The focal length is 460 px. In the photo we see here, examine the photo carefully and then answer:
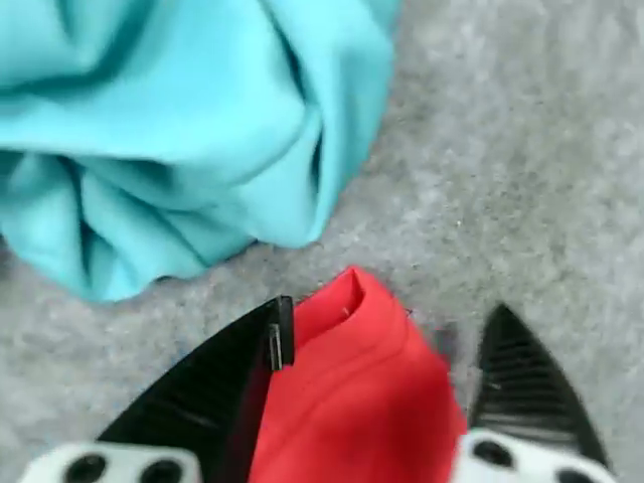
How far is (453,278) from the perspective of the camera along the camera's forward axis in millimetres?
133

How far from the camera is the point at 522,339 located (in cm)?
10.8

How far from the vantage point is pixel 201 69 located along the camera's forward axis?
0.230ft

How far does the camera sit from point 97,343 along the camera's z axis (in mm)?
120

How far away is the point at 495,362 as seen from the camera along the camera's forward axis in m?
0.102

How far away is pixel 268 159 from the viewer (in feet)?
0.233

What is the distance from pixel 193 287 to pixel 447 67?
0.088 m

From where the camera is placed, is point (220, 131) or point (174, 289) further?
point (174, 289)

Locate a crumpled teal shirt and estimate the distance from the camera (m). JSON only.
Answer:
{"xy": [182, 121], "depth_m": 0.068}

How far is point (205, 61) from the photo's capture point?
0.070m

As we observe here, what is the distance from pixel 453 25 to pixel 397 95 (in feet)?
0.072

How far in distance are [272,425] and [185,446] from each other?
51 millimetres

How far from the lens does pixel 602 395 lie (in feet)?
0.486

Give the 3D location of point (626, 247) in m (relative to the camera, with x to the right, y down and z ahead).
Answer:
(0.096, 0.003, 0.139)

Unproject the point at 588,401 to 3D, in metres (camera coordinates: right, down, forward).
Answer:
(0.090, 0.054, 0.148)

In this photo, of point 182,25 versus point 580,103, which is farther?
point 580,103

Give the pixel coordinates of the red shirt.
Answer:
(352,404)

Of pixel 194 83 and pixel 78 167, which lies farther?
pixel 78 167

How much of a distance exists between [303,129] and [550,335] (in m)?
0.113
